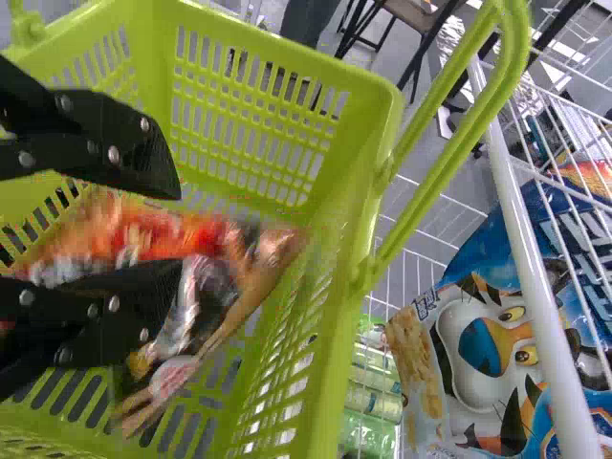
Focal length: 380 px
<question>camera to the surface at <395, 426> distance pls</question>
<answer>25.2 inches.</answer>
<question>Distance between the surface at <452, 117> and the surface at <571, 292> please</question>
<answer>95.2 inches.</answer>
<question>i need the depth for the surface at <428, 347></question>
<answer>15.7 inches.</answer>
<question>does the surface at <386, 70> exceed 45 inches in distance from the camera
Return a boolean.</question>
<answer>True</answer>
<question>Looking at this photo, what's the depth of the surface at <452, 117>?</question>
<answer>97.8 inches.</answer>
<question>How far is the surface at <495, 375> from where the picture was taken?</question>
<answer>13.0 inches.</answer>
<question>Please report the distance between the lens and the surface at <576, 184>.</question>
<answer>13.8 inches.</answer>
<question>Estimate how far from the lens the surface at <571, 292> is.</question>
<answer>12.4 inches.</answer>
